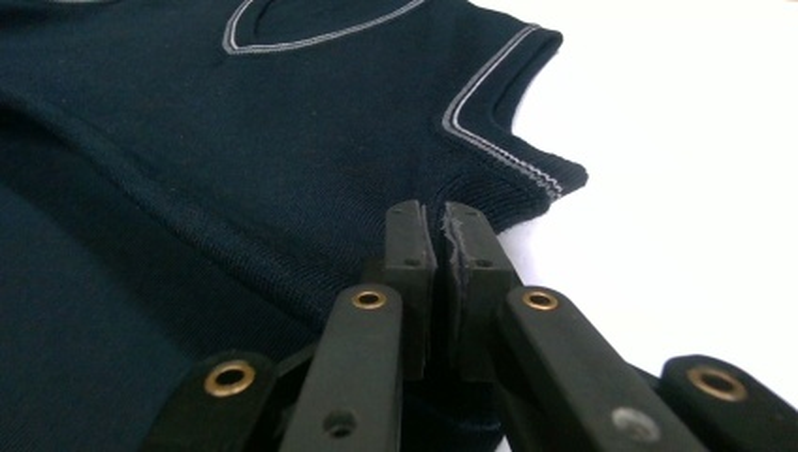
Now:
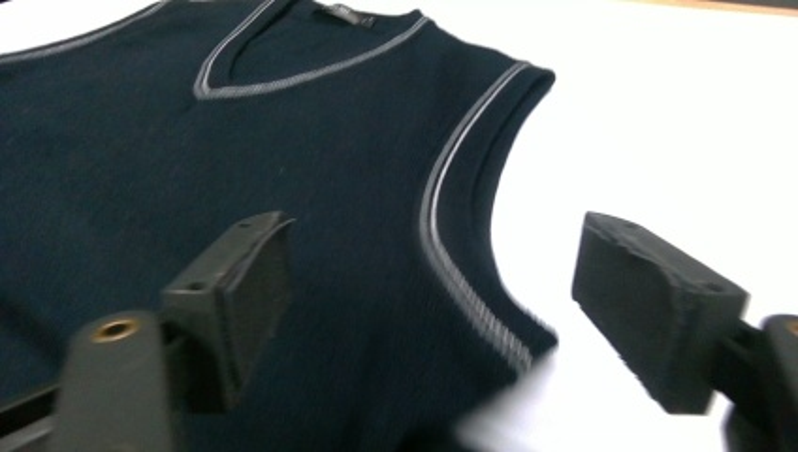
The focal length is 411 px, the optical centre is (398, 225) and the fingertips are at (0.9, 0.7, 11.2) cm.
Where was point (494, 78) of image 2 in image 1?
[506, 39]
